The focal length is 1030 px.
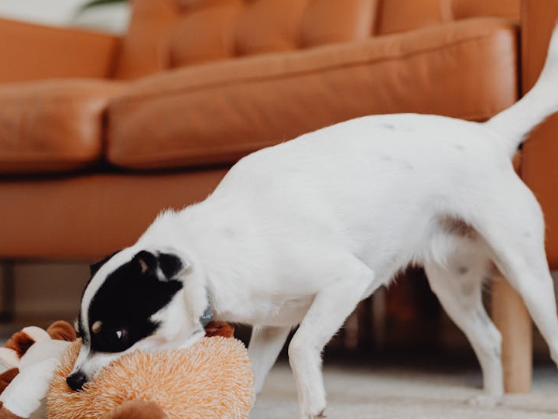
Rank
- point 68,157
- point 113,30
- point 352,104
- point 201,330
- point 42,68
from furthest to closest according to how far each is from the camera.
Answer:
point 113,30 > point 42,68 > point 68,157 > point 352,104 > point 201,330

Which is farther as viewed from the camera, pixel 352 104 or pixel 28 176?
pixel 28 176

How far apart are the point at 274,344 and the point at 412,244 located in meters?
0.25

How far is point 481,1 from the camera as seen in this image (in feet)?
7.90

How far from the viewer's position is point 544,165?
1.60 metres

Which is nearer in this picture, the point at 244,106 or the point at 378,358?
the point at 244,106

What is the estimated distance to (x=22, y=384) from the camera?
4.02 feet

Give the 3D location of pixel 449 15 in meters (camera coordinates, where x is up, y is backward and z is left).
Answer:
(0.47, -2.49, -0.41)

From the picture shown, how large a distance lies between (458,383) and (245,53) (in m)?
1.41

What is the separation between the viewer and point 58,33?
10.5 feet

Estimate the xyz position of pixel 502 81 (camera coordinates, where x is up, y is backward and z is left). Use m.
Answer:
(0.20, -1.62, -0.35)

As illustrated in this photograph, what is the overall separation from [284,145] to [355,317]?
156cm

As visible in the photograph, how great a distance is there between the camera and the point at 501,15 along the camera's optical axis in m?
2.34

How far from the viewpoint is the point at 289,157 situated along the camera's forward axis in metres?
1.40

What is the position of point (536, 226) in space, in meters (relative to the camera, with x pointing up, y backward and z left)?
(-0.02, -1.48, -0.37)

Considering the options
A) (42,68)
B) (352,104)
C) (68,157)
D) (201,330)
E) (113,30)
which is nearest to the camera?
(201,330)

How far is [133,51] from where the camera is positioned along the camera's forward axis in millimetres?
3276

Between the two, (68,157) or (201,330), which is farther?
(68,157)

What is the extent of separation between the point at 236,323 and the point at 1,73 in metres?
1.90

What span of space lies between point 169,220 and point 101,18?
283 centimetres

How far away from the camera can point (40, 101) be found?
220 cm

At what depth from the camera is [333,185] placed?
4.50 ft

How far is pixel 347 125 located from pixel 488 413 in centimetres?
45
